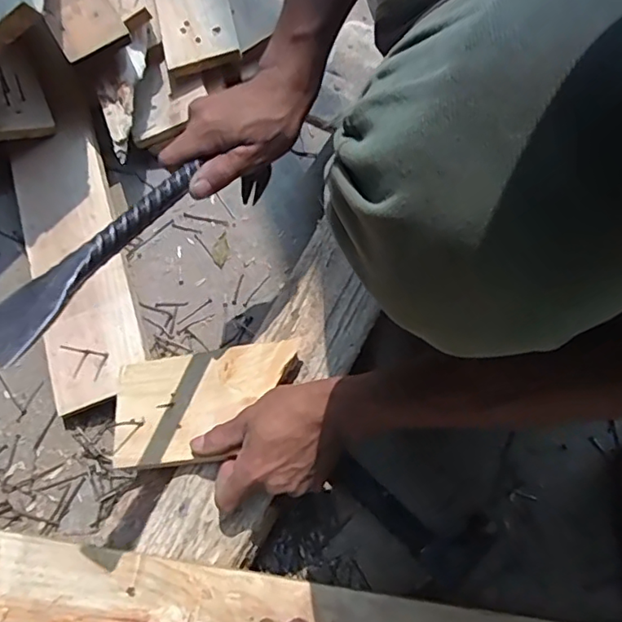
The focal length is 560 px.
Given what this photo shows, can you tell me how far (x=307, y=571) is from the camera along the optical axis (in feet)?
1.884

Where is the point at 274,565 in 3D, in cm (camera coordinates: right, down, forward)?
(-3.8, 25.4, 57.2)

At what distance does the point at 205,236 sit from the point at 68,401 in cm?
24.4

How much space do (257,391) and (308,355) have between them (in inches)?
2.64

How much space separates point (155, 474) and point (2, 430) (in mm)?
211

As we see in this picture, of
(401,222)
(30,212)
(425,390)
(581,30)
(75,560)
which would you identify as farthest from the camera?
(30,212)

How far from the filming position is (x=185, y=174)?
39.9cm

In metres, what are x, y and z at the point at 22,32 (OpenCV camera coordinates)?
(-0.282, -0.272, 0.527)

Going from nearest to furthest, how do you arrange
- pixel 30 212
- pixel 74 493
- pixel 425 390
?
pixel 425 390, pixel 74 493, pixel 30 212

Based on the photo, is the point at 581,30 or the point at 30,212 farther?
the point at 30,212

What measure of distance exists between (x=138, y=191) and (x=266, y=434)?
0.408 meters

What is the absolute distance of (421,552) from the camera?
56.5 cm

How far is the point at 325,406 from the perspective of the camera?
442mm

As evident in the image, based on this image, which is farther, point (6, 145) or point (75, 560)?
point (6, 145)

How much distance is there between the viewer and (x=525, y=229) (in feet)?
0.487

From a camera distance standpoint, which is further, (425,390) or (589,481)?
(589,481)

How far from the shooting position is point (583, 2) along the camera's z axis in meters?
0.141

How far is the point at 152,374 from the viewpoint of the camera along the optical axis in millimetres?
534

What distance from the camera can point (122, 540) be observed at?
0.510 m

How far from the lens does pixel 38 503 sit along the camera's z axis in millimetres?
586

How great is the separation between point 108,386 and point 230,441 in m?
0.194

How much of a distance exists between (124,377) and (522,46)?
482 millimetres

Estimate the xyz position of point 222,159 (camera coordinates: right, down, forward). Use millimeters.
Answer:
(-65, -111, 404)
